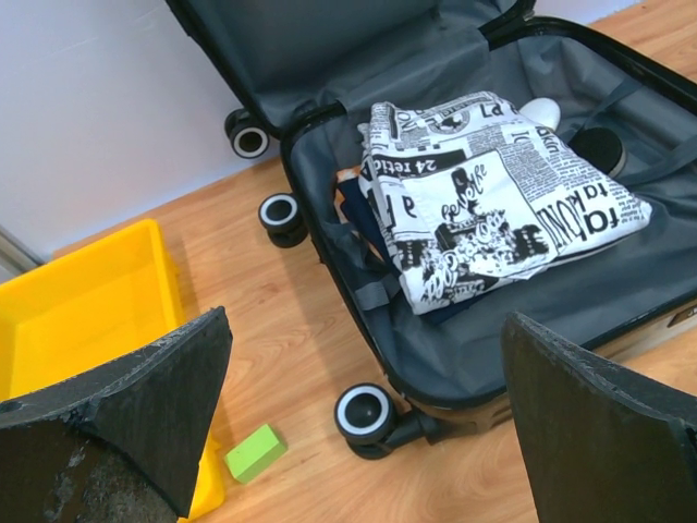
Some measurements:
Question: Someone behind the camera has a finger on the wheel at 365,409. Should I tell them to slide it right or left to reach the small green block at 256,452?
Answer: left

Question: If this image were projected onto a see-through screen, is the newspaper-print garment at 493,206 on the right or left for viewers behind the screen?
Answer: left

Question: Poking the wheel so it drifts toward the small green block at 256,452: right or left side, as the camera sees it?
Answer: right

Question: Which side edge, right or left, would the newspaper-print garment at 493,206 leave the frame through if it took the shortest horizontal path out?
Answer: right

